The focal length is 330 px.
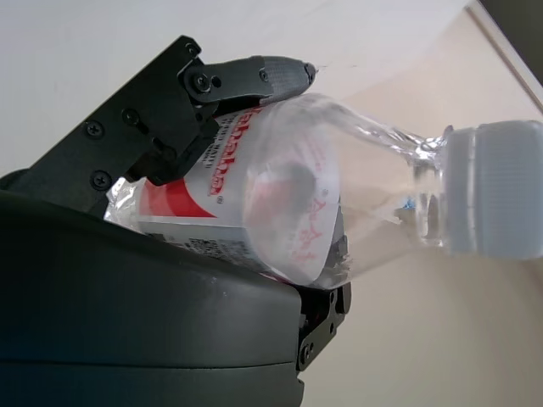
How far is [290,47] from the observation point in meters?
0.38
